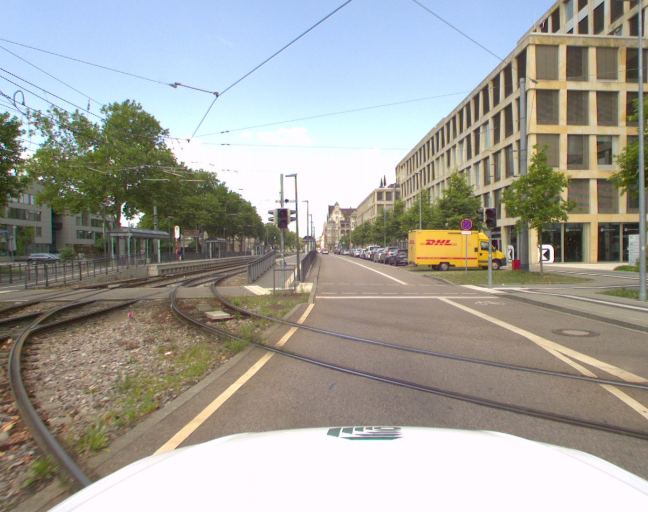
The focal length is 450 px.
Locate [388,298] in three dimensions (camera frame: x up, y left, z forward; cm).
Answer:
(-114, -178, 1203)

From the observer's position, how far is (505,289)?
14.0 metres

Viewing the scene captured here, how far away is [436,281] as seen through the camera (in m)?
18.7

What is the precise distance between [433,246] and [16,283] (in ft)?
76.2

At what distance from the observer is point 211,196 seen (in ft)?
264

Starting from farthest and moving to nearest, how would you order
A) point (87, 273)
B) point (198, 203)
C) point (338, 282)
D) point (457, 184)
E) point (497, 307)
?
point (198, 203)
point (457, 184)
point (87, 273)
point (338, 282)
point (497, 307)

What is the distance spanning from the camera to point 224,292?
15.2 m

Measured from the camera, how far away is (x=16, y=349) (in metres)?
8.13

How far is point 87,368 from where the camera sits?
659 cm

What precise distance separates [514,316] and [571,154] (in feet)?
113

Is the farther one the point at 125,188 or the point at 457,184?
the point at 125,188

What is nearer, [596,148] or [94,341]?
[94,341]

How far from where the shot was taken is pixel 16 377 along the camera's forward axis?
5.73 metres

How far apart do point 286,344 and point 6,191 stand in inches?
1421

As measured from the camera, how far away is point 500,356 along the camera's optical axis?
227 inches

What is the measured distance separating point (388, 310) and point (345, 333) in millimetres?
2717

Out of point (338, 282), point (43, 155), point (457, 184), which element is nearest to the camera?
point (338, 282)

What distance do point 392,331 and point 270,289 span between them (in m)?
7.88

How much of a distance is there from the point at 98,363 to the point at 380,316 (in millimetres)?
4978

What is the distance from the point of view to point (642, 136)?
14.7 meters

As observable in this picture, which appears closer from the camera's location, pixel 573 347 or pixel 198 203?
pixel 573 347

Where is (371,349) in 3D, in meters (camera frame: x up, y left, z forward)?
(-1.29, -0.69, 6.28)

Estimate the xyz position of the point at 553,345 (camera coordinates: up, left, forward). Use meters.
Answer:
(-1.25, -3.26, 6.15)
